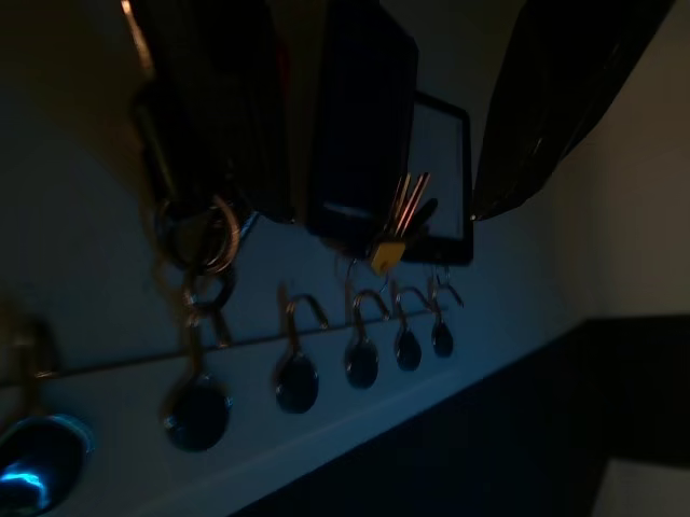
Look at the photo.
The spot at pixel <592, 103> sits 7.0 cm from the camera.
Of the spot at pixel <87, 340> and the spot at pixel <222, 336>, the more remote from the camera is the spot at pixel <222, 336>.
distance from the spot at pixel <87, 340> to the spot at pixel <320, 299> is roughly 9.1 cm
